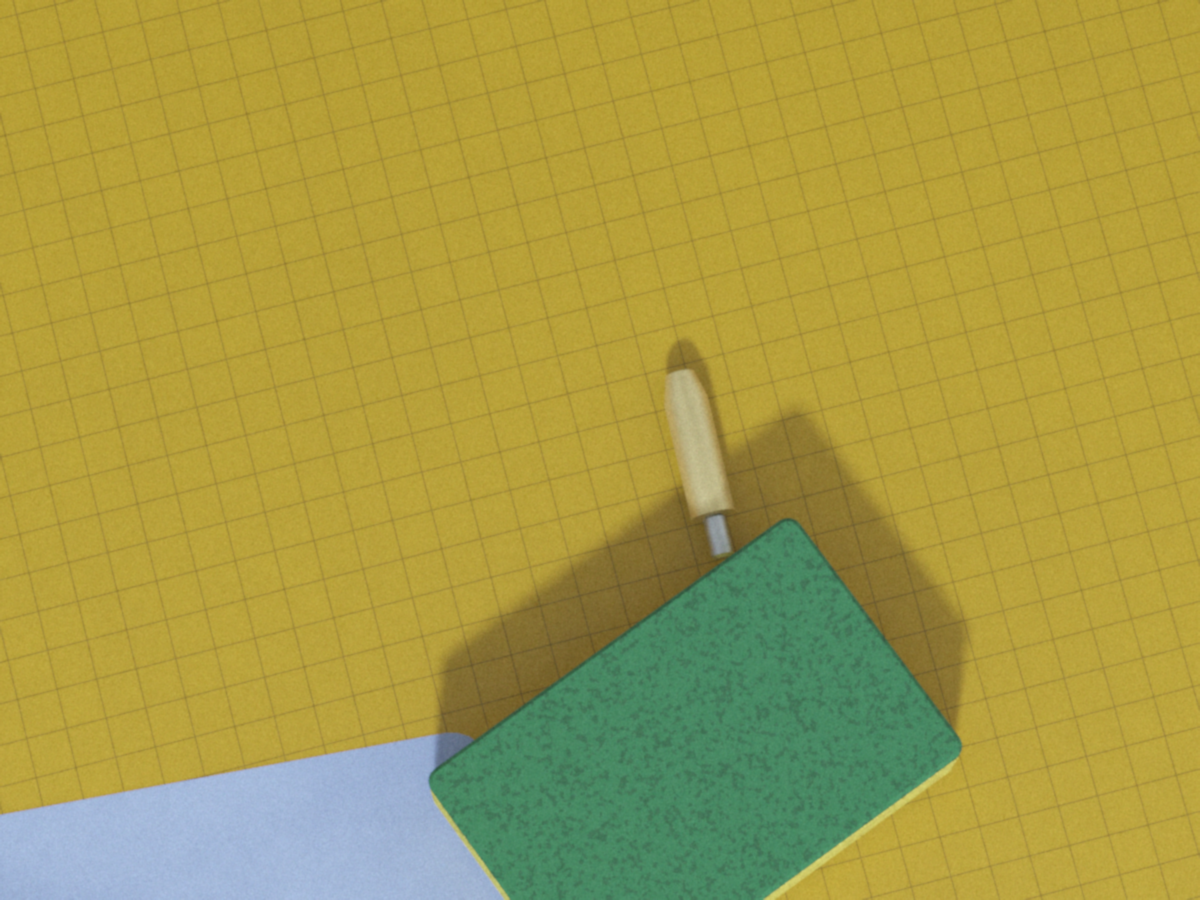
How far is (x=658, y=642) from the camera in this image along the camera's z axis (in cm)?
114.3

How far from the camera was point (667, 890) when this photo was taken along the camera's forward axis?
1.131 m

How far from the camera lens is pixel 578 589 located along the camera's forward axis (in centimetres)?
117.7

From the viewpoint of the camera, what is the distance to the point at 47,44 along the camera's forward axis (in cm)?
120.5

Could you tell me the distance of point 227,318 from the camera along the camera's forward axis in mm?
1191

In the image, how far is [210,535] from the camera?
1.180 metres

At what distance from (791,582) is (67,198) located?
21.0 cm

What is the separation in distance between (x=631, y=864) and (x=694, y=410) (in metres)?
0.118

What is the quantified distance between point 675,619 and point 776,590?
1.00 inches

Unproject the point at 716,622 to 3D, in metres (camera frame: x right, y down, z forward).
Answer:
(0.028, 0.041, 1.144)

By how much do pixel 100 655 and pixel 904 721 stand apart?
0.200 metres

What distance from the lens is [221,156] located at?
1.199 m

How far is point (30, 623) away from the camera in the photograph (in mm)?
1176

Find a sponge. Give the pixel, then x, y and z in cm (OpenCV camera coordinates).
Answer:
(704, 745), at (2.5, 7.1, 113.8)

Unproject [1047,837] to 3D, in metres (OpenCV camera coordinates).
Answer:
(0.110, 0.095, 1.165)
